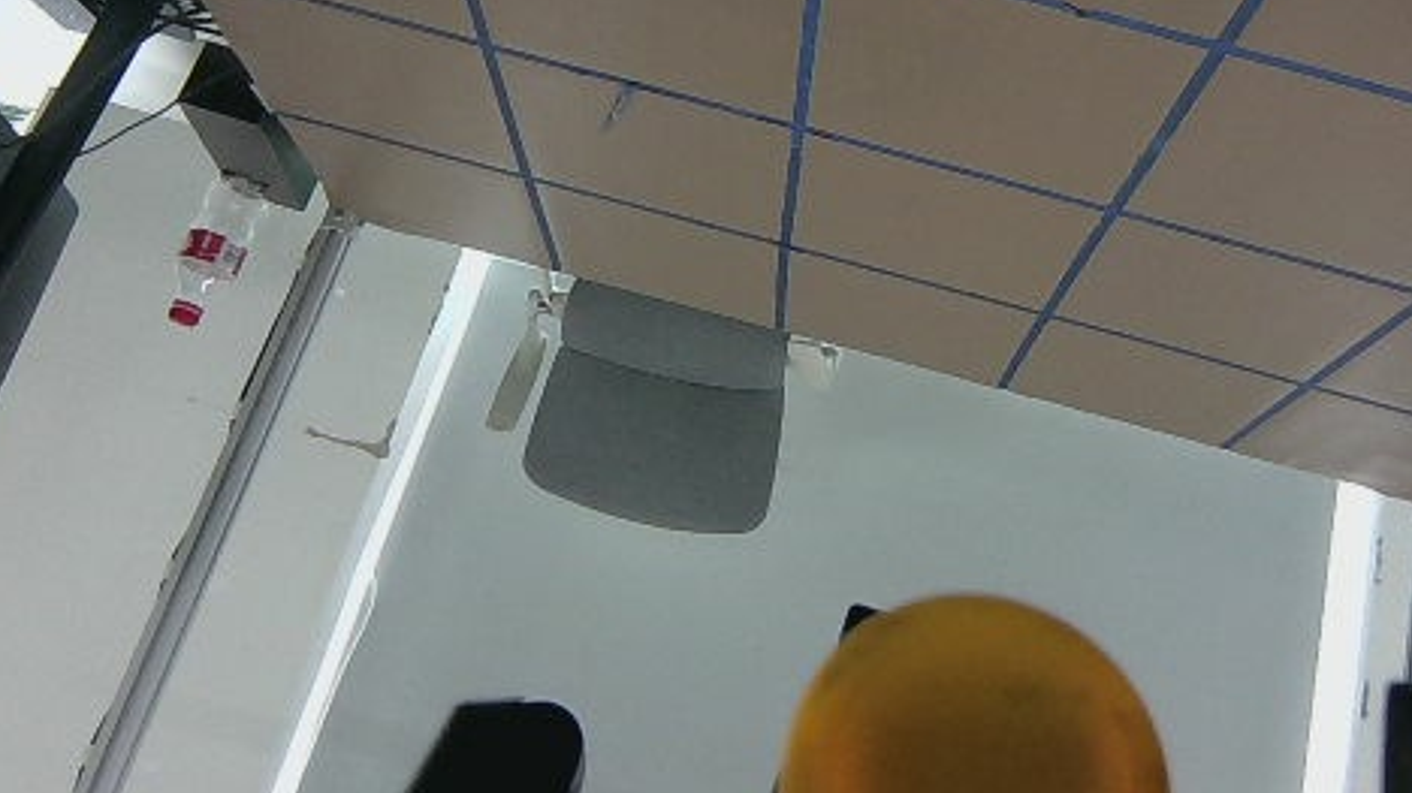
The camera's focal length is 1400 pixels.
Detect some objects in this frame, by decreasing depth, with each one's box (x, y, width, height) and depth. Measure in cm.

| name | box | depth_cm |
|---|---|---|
| gray office chair | [522, 280, 265, 254] | 239.7 |
| clear plastic bottle | [169, 175, 97, 154] | 146.3 |

